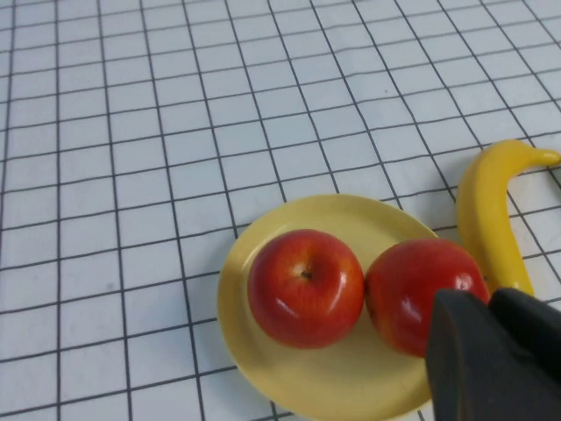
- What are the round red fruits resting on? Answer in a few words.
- a yellow plate
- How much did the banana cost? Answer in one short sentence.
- I can't tell the banana's price from the photo.
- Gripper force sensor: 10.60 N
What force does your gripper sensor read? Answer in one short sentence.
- My gripper force sensor reads 10.60 N.
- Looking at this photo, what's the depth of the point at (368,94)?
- 53.0 cm
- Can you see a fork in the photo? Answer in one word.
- No
